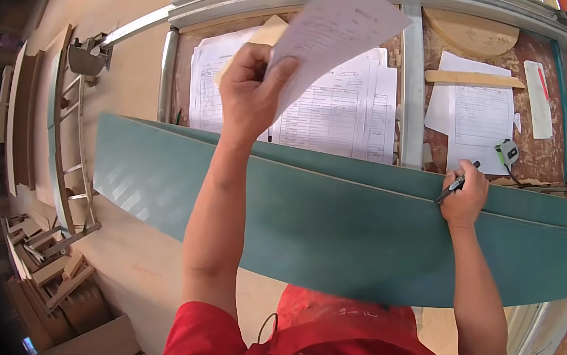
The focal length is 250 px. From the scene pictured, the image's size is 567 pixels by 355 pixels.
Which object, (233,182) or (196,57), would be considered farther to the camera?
(196,57)

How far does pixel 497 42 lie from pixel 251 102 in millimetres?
641

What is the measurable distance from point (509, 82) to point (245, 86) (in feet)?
2.164

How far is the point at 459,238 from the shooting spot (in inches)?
15.14

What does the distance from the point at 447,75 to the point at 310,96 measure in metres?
0.334

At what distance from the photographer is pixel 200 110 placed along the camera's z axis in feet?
2.016

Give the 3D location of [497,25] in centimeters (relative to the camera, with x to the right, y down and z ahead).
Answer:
(54.5, -40.3, 36.8)

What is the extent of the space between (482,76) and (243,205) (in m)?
0.622

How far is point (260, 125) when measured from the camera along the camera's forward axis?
0.316 metres

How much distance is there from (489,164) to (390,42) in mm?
404

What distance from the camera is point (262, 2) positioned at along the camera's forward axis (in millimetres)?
482

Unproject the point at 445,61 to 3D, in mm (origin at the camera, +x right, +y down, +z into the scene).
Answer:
(381, -282, 451)

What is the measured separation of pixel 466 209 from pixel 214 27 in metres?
0.758

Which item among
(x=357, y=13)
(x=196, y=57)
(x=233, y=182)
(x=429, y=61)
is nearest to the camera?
(x=357, y=13)

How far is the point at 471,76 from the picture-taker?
0.430 m

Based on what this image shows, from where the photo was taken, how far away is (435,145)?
0.488 m

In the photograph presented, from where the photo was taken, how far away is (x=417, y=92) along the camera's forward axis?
18.05 inches

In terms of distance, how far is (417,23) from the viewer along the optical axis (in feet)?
1.409

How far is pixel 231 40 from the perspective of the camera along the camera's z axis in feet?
1.877

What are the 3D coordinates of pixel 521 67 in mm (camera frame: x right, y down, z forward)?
(651, -304, 388)

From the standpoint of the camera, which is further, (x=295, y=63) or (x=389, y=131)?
(x=389, y=131)

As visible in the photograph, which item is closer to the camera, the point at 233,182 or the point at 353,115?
the point at 233,182

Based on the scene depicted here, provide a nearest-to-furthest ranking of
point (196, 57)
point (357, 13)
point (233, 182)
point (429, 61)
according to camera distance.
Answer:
point (357, 13) < point (233, 182) < point (429, 61) < point (196, 57)
